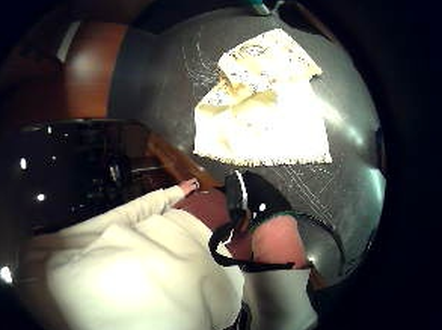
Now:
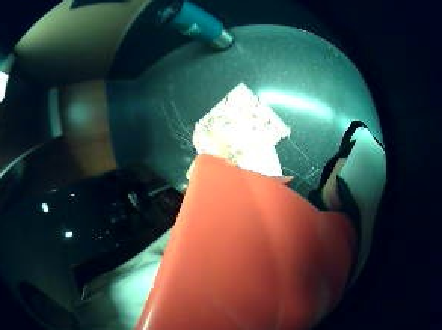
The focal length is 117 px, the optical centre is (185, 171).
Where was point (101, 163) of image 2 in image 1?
[90, 109]
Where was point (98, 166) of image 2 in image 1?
[86, 111]
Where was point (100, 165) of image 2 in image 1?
[88, 110]
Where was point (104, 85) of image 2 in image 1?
[125, 31]
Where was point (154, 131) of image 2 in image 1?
[163, 79]
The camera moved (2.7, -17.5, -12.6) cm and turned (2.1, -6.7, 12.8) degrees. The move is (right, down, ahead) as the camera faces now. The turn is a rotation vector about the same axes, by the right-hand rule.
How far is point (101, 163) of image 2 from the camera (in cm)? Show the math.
In image 1: (90, 109)
Lens distortion: too large to triangulate
Estimated depth ≈ 73.7 cm
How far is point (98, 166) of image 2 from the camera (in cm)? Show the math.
In image 1: (86, 111)
Lens distortion: too large to triangulate
Estimated depth ≈ 72.8 cm
